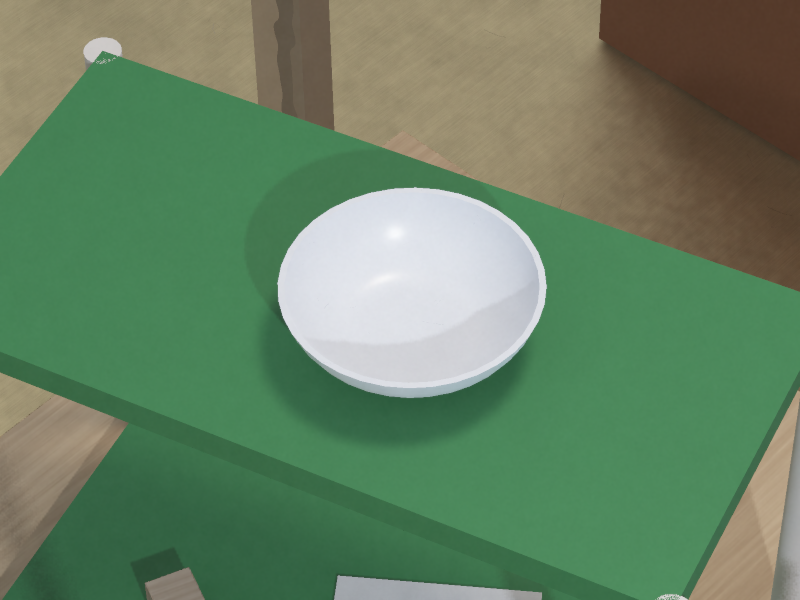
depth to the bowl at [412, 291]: 1.29 m
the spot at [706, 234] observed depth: 2.74 m
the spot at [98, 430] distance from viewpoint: 1.61 m
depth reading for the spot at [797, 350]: 1.27 m
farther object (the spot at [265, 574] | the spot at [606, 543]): The spot at [265, 574]
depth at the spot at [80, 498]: 1.56 m
